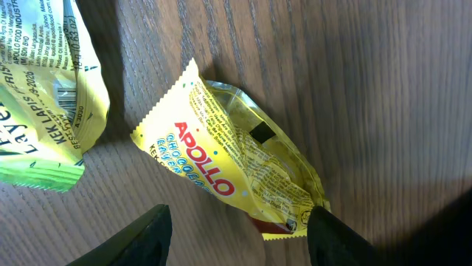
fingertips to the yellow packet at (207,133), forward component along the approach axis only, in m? About 0.014 metres.
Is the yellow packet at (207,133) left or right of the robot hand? Left.
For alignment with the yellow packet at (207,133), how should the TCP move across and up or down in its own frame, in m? 0.011 metres to the left and 0.031 metres up.
